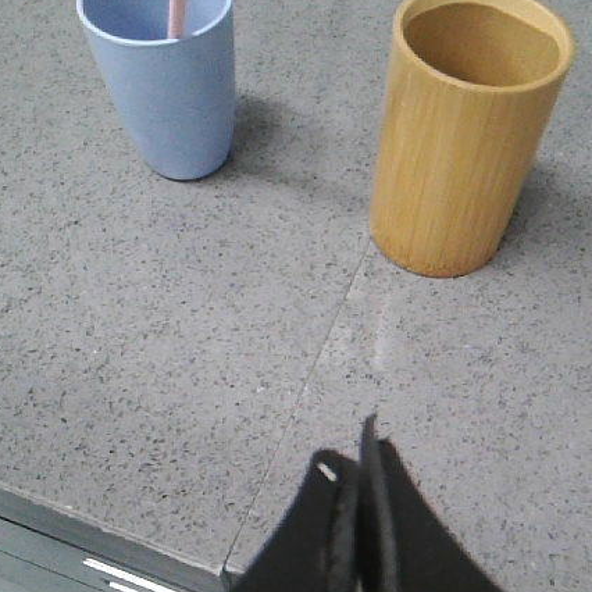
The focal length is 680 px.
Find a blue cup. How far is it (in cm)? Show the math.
Pixel: (173, 85)
Edge pixels: (107, 86), (234, 86)
Size in pixels = 234 - 107 = 127 px
Actual size: about 6.7 cm
Depth = focal length * actual size / size in pixels = 680 * 6.7 / 127 = 35.9 cm
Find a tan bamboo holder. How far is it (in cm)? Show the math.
Pixel: (478, 70)
Edge pixels: (384, 124), (538, 143)
Size in pixels = sqrt((538 - 384)^2 + (143 - 124)^2) = 155 px
Actual size: about 7.4 cm
Depth = focal length * actual size / size in pixels = 680 * 7.4 / 155 = 32.5 cm
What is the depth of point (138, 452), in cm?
32.8
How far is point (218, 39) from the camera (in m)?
0.351
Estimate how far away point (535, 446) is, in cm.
33.9
